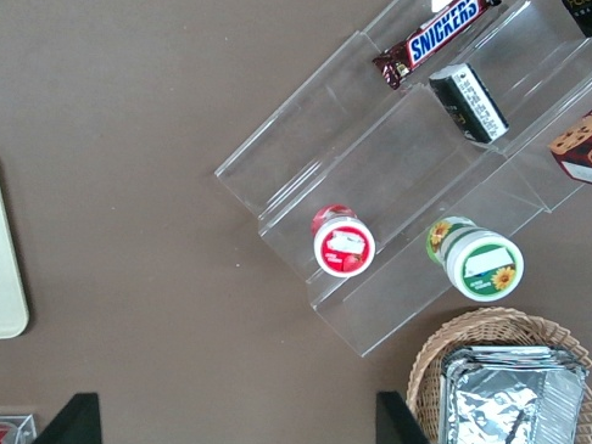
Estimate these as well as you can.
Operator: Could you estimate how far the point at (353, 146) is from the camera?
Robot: Estimated at 56.9 cm.
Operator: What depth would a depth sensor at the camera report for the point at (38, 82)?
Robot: About 55.9 cm.
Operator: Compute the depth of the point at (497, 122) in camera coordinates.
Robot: It's roughly 44.5 cm from the lens.
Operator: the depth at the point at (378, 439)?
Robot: 14.0 cm, roughly.
